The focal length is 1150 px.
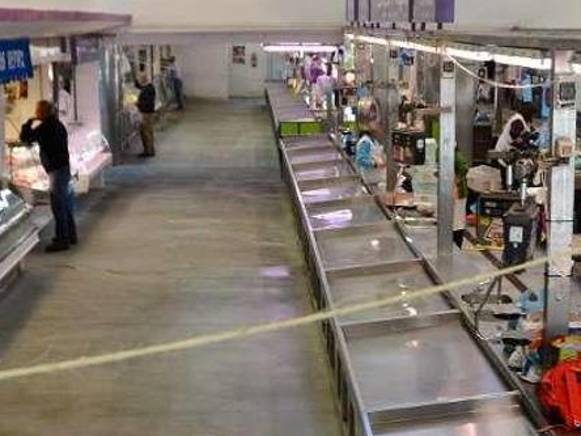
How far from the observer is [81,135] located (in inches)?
753

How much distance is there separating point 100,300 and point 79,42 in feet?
21.6

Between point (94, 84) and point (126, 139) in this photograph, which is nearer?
point (94, 84)

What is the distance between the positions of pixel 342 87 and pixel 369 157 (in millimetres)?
5994

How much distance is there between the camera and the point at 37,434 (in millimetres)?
7869

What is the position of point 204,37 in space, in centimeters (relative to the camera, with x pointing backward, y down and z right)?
(-1967, -306, -145)

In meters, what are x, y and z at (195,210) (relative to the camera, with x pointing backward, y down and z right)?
(-17.11, -0.11, -1.40)

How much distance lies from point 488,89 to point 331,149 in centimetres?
667

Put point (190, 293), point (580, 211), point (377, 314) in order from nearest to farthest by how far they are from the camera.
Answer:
1. point (377, 314)
2. point (190, 293)
3. point (580, 211)

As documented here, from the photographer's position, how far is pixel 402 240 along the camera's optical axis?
10764 millimetres

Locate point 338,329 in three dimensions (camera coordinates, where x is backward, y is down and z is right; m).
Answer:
(-7.70, 0.75, 0.32)

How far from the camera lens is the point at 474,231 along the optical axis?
449 inches

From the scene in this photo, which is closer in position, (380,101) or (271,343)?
(271,343)

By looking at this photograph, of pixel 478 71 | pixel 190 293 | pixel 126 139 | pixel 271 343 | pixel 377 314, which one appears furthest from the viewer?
pixel 126 139

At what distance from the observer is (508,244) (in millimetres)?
8530

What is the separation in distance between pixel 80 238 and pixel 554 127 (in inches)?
377

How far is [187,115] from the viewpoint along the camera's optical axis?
34.2m

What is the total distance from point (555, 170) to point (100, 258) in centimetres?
831

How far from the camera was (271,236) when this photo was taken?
15.0 metres

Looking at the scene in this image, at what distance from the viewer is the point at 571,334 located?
6.45 meters

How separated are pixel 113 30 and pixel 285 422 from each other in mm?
12181

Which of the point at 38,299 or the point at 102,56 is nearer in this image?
the point at 38,299

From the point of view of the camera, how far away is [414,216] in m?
11.8
